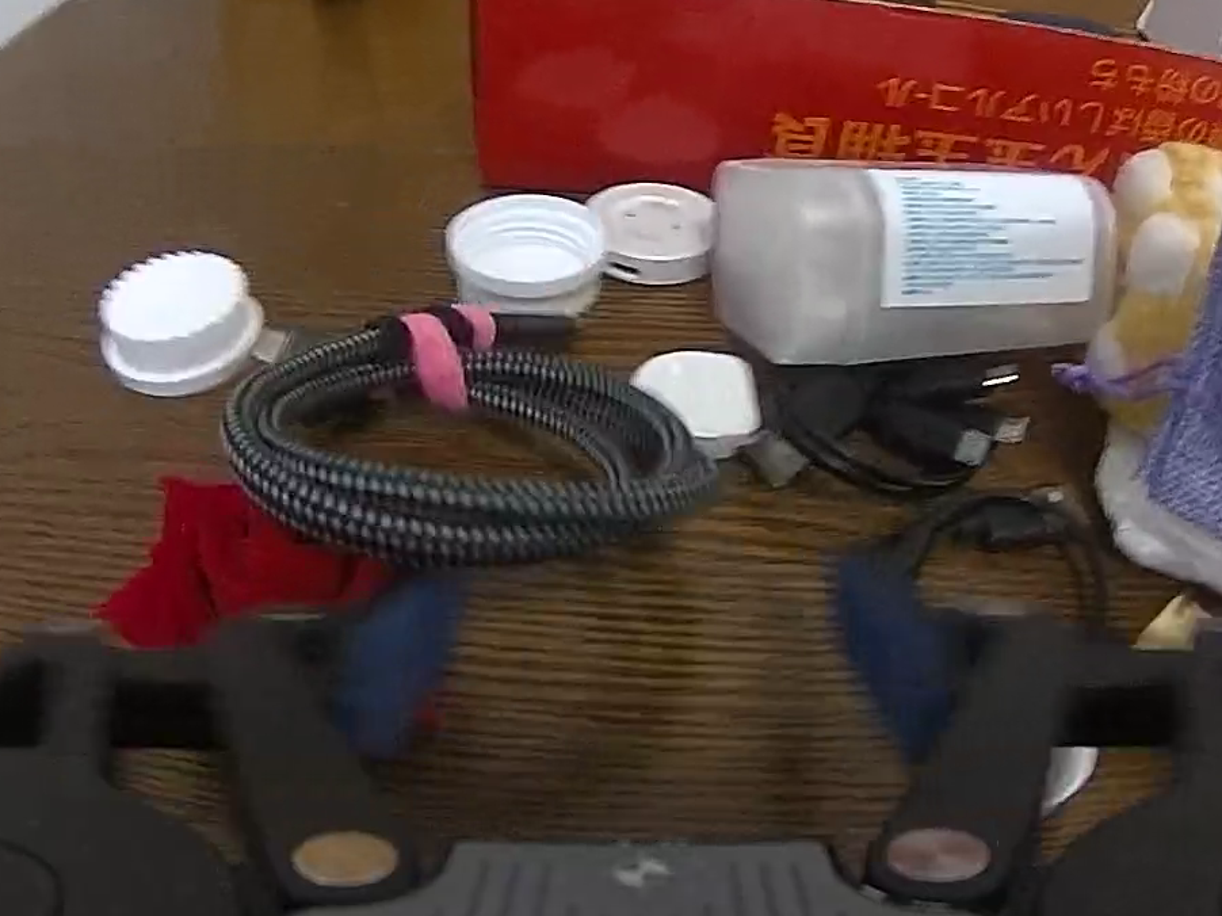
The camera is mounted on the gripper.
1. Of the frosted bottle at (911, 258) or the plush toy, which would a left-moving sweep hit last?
the frosted bottle
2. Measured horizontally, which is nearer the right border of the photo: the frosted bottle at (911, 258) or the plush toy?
the plush toy
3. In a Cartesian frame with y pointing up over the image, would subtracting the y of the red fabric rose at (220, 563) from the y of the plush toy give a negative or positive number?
positive
